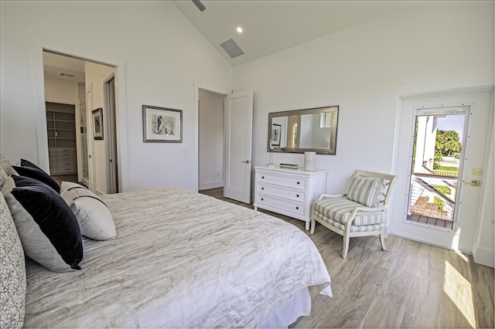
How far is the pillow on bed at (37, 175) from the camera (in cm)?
151.5
